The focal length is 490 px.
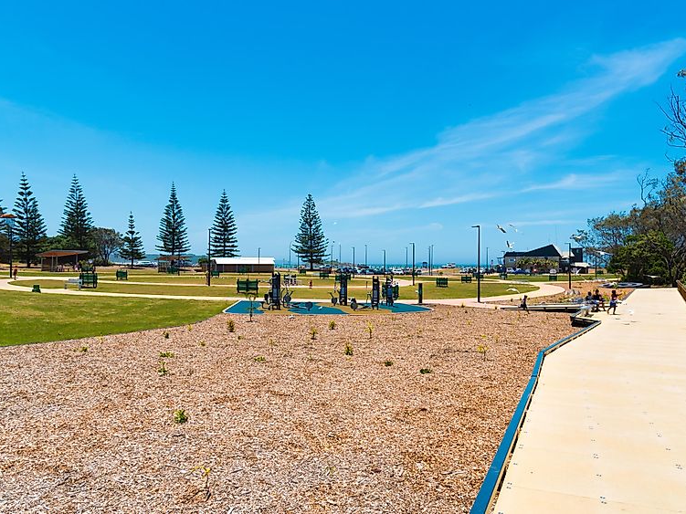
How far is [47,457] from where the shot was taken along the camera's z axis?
5864mm

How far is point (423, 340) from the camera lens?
1467cm

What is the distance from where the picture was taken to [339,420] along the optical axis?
7299mm

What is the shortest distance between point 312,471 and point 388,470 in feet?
2.84

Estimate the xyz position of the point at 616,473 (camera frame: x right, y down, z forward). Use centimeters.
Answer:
(248, 196, 438)

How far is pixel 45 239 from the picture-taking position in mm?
80155

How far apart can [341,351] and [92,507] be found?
8372 mm

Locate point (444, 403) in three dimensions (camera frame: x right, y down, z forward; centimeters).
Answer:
(172, 247, 820)

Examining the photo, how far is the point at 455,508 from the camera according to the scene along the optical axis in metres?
4.68

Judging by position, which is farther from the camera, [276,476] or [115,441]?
[115,441]

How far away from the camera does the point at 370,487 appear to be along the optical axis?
16.8ft

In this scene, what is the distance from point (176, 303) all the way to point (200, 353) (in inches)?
514

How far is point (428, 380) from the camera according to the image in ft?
32.1

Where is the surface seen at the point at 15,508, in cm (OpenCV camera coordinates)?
(-314, 241, 469)

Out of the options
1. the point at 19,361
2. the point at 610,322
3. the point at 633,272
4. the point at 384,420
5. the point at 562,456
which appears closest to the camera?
the point at 562,456

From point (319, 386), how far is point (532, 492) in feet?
18.6

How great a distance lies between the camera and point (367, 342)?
1425 cm

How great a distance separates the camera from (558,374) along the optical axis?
27.1ft

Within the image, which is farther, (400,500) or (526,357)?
(526,357)

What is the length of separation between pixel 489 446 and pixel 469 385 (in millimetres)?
3197

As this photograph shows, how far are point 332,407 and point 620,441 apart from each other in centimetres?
419

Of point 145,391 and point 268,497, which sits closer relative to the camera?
point 268,497

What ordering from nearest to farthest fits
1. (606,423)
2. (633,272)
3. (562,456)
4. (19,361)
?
(562,456), (606,423), (19,361), (633,272)
